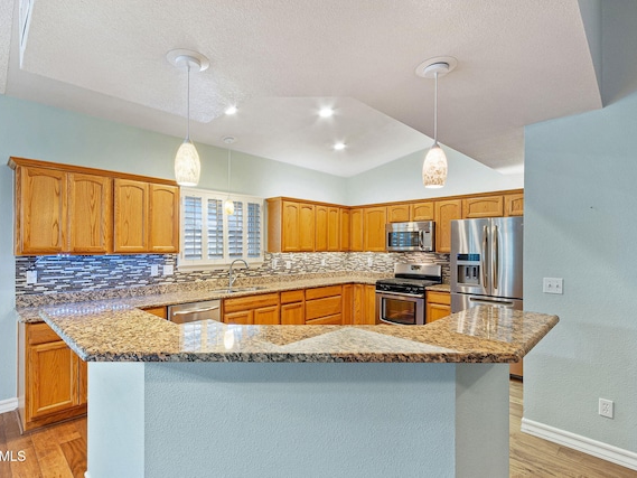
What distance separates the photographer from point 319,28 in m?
1.47

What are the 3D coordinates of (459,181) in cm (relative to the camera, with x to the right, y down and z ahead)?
(204, -83, 502)

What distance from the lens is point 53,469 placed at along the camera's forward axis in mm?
2100

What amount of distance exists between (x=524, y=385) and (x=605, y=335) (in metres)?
0.68

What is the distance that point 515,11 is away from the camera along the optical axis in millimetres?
1388

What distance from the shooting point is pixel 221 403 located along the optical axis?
1.28m

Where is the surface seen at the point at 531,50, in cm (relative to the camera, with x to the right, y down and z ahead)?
(101, -90, 167)

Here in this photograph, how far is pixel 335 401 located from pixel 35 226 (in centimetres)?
278

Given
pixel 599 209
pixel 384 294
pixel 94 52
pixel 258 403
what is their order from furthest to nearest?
pixel 384 294
pixel 599 209
pixel 94 52
pixel 258 403

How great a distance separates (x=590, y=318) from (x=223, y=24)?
9.42 ft

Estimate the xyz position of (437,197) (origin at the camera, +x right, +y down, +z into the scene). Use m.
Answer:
(1.68, -0.59, 4.92)

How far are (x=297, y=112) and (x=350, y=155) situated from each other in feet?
5.71

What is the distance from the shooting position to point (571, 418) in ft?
8.10

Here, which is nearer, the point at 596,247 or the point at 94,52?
the point at 94,52

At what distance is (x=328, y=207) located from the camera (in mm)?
5526

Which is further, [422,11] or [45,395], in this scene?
[45,395]

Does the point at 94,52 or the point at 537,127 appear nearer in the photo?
the point at 94,52

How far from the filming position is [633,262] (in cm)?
226

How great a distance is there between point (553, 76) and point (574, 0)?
67 centimetres

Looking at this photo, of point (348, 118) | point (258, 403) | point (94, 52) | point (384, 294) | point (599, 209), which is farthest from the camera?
point (384, 294)

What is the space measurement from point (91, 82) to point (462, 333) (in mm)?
2361

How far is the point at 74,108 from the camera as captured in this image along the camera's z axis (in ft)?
10.0

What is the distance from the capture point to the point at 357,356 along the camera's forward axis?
3.69 ft
